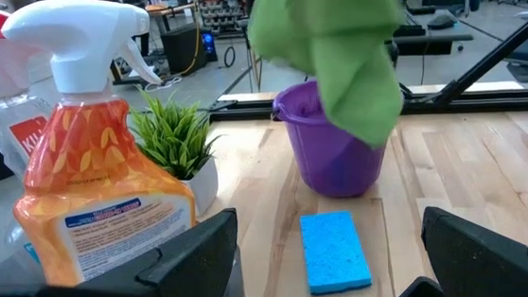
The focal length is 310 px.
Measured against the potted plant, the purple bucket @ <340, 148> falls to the right in the image.
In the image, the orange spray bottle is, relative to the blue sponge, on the left.
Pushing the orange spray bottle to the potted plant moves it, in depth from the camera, farther
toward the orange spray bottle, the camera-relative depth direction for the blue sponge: closer
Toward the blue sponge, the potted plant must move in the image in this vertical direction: down.
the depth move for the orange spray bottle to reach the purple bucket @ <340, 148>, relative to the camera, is farther
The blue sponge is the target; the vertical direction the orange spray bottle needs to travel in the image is down.
